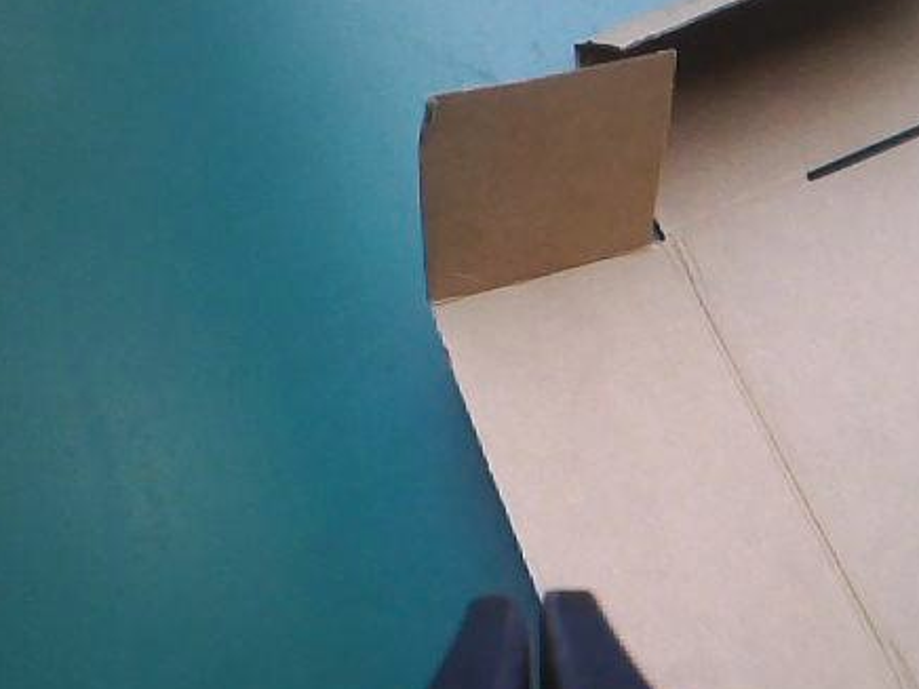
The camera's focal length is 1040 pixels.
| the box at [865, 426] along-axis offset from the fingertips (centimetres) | 24 |
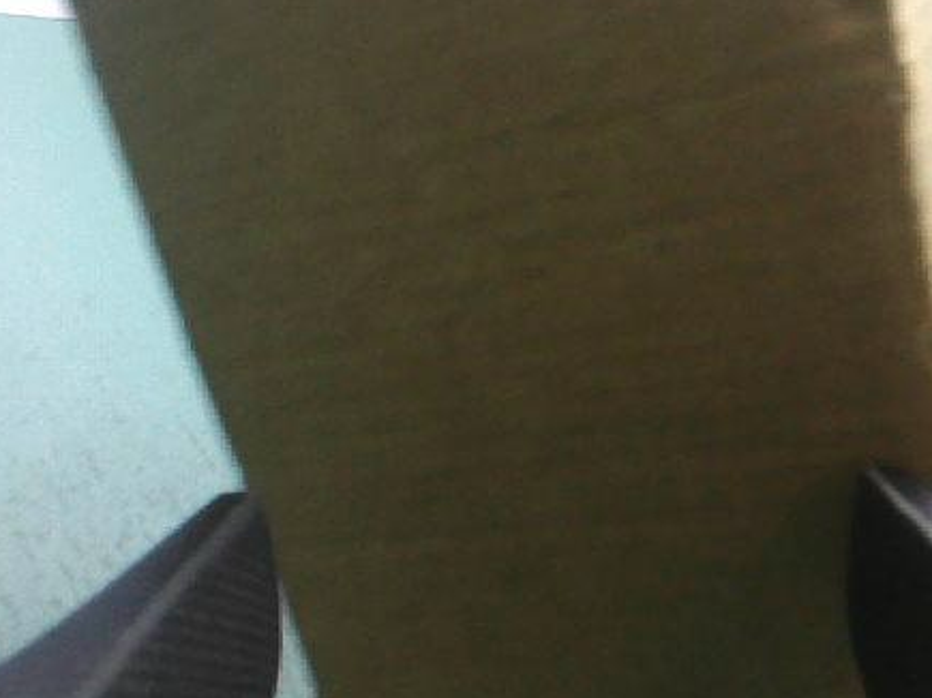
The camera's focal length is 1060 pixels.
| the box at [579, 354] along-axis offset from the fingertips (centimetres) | 1 |
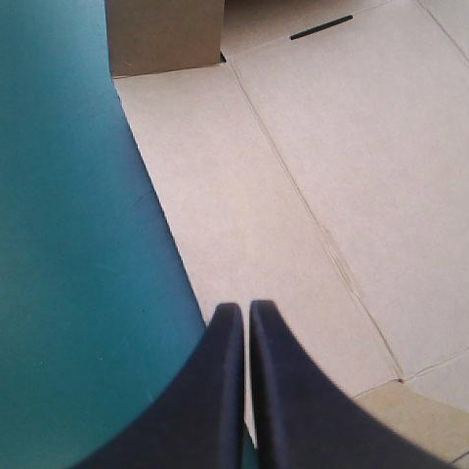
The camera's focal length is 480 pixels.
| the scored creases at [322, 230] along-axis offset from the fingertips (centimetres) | 21 |
